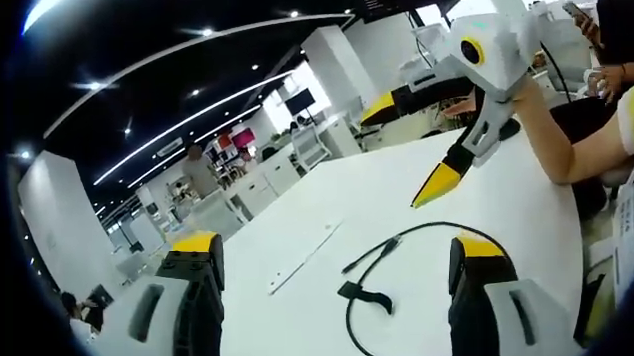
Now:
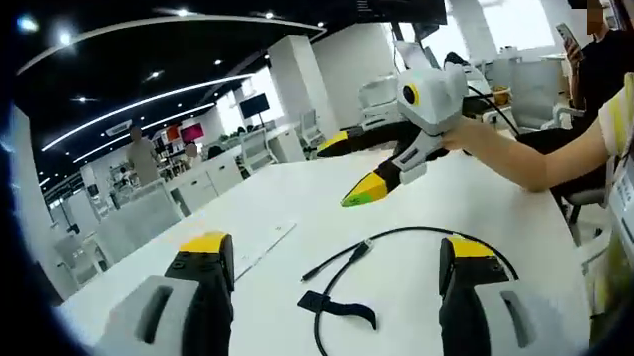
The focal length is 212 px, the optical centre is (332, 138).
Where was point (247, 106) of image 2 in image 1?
[292, 103]
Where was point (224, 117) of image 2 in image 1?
[273, 116]
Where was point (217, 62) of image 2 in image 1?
[254, 67]
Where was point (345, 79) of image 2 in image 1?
[383, 60]
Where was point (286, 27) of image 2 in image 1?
[313, 21]
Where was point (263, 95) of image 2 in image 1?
[306, 90]
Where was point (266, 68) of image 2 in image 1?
[304, 62]
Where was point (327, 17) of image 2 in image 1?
[350, 4]
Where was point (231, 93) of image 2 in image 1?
[275, 92]
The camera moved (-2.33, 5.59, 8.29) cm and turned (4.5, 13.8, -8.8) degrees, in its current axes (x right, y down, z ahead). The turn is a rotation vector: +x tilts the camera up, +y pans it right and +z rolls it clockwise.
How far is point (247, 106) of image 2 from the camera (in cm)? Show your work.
In image 1: (292, 103)
Lens distortion: small
Without the rotation = (292, 103) rotated by (-4.5, -13.8, 8.8) degrees = (242, 108)
Shift in x = 242 - 247 = -5 px, too small to triangulate
Depth ≈ 389.8 cm
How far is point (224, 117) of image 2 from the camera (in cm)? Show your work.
In image 1: (273, 116)
Lens distortion: too large to triangulate
Depth ≈ 585.9 cm
